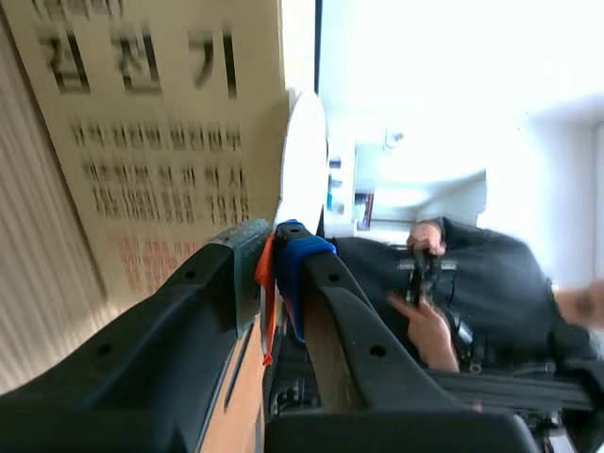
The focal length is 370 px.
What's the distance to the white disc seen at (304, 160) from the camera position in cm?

It's roughly 15.3 centimetres from the lens.

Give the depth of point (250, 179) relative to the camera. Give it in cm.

About 14.5 centimetres.

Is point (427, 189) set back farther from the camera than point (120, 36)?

Yes

